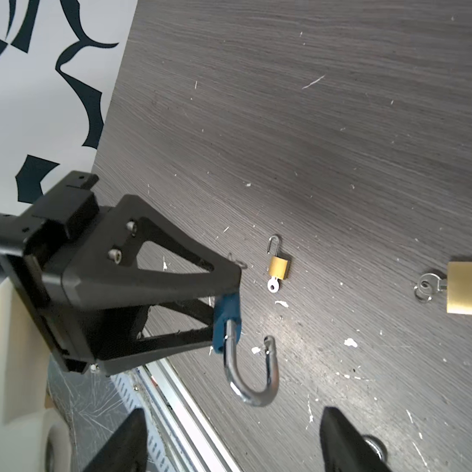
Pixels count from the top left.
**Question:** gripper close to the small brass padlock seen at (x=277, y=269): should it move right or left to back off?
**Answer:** left

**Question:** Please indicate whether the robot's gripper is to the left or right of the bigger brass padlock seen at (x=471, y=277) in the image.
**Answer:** left

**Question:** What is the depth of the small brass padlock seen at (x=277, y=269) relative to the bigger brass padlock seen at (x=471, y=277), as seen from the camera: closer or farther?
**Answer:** farther

